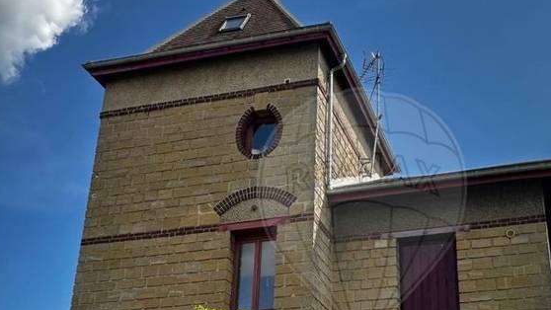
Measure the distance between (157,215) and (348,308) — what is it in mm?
4051

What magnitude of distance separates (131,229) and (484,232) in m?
6.57

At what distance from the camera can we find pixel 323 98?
13219 mm

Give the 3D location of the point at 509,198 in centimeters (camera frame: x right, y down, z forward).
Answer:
(410, 76, 1130)

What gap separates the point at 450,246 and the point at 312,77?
4229mm

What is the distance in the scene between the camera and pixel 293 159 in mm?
12460

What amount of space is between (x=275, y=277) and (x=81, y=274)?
12.3ft

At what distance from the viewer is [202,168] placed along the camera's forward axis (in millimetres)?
13070

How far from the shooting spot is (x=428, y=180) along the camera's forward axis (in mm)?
11712

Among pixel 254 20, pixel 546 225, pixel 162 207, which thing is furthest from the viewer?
pixel 254 20

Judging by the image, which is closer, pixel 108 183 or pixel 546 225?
pixel 546 225

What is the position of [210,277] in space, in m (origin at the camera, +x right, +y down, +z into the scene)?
(-1.13, 2.18, 11.84)

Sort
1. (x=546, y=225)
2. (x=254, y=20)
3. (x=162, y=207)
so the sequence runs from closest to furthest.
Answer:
(x=546, y=225) → (x=162, y=207) → (x=254, y=20)

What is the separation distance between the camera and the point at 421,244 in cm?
1178

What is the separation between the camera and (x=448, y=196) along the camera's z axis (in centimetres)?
1176

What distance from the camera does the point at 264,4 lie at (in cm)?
1599

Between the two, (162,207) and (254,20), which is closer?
(162,207)

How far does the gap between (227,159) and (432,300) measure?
469 centimetres

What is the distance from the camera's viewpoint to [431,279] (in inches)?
448

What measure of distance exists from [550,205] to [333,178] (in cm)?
412

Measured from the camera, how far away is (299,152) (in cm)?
1247

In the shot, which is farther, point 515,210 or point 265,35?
point 265,35

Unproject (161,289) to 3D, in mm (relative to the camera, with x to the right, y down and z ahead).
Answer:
(-2025, 2427, 12106)
